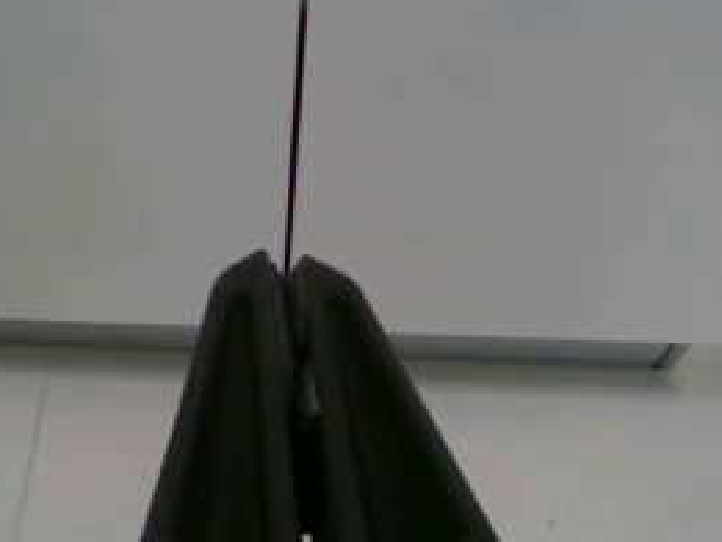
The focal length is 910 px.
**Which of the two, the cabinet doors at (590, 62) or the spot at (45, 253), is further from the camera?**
spot at (45, 253)

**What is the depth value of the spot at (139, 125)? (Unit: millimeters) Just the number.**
534

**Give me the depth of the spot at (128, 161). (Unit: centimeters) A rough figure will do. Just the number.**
55

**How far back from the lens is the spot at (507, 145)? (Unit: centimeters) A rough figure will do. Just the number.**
56

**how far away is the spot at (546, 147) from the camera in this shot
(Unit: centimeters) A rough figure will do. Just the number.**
57

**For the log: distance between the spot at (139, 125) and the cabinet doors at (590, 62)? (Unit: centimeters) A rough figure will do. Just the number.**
26

